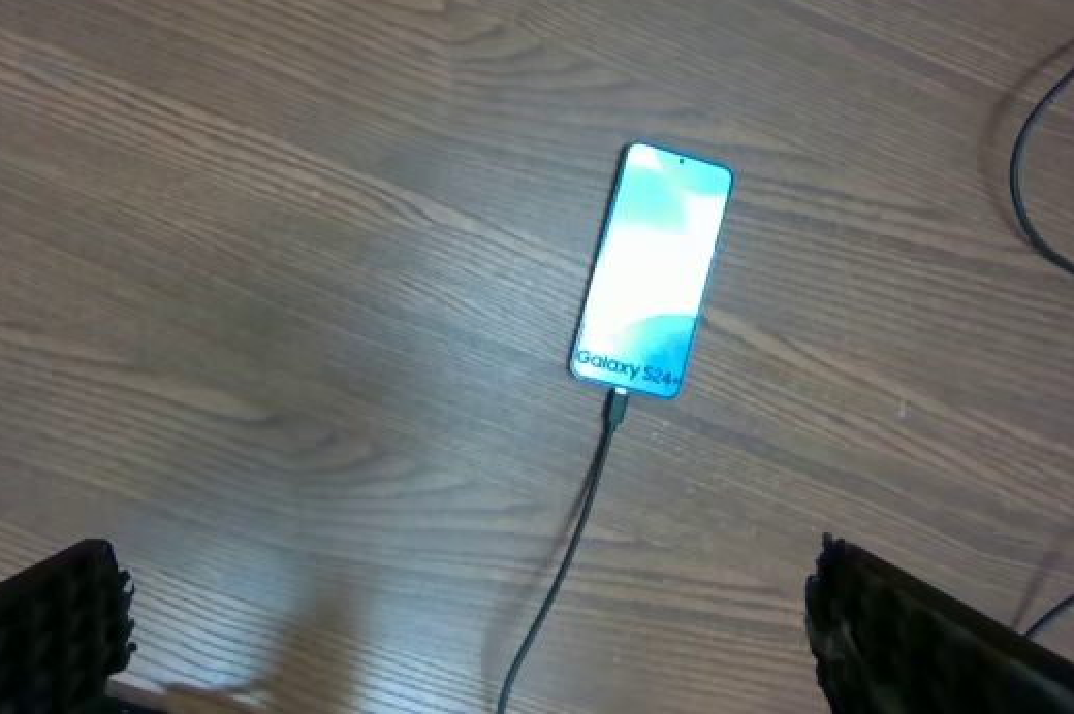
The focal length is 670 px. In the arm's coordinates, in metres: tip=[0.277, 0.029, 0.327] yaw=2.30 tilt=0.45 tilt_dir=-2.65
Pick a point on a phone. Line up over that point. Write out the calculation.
Phone: pixel (670, 188)
Spot straight below the gripper: (388, 388)
Error right in the image ≈ 0.180 m
Error up in the image ≈ 0.130 m
Image right, in the arm's axes = (cos(yaw), sin(yaw)) = (cos(2.30), sin(2.30)) = (-0.666, 0.746)
Image up, in the arm's axes = (-sin(yaw), cos(yaw)) = (-0.746, -0.666)
Move = error right × image right + error up × image up = 0.180 × (-0.666, 0.746) + 0.130 × (-0.746, -0.666) = (-0.217, 0.048) m
New position = tip + move = (0.277, 0.029) + (-0.217, 0.048) = (0.060, 0.077) m
Distance to move = √((-0.217)² + 0.048²) = 0.222 m
Already lined up (within 0.02 m)? 0.222 ≥ 0.02, so no
